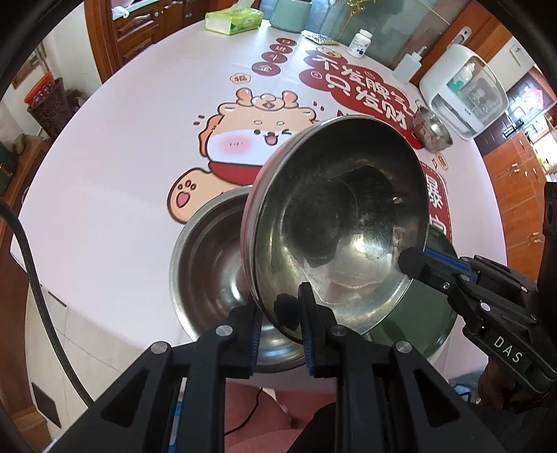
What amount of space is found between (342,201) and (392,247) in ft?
0.165

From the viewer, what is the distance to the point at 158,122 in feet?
0.761

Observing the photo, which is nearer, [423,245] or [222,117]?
[423,245]

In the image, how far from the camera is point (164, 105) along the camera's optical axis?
9.54 inches

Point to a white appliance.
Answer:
(463, 93)

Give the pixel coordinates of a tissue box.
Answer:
[233, 21]

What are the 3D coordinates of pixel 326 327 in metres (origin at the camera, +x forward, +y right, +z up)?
(0.081, 0.020, -0.038)

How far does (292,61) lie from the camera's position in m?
0.347

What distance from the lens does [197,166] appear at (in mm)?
226

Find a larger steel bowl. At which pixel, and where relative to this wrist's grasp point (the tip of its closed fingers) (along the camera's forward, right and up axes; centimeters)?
(212,268), offset (5.0, -5.6, 0.7)

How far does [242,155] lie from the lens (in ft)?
0.800

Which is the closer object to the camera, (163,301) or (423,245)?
(423,245)

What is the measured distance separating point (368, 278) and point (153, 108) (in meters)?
0.346

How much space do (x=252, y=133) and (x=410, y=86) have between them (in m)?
0.671

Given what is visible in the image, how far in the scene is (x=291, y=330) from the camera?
108 millimetres

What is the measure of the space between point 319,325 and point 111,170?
0.280m

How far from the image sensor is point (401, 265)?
0.127 meters

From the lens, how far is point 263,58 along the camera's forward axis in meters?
0.330

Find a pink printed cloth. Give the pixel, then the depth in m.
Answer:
(122,146), 0.210 m

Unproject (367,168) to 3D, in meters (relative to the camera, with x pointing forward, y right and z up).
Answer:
(0.125, 0.059, 0.044)

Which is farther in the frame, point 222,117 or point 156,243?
point 222,117
